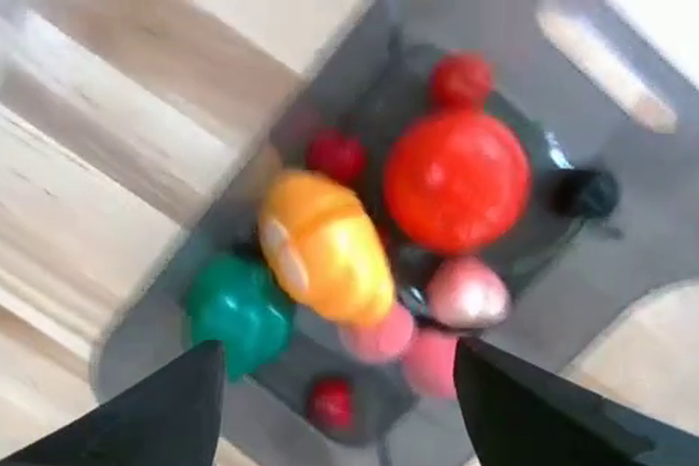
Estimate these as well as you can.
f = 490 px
Which direction, left or right from the camera's perspective, does the dark berry travel if someone pushes it directly away from the red ball?
Right.
Is the gripper's right side, from the camera's view, the side facing the red ball?
Yes.
To tow the dark berry toward the nearer side edge of the picture, do you pull it right?
Yes.
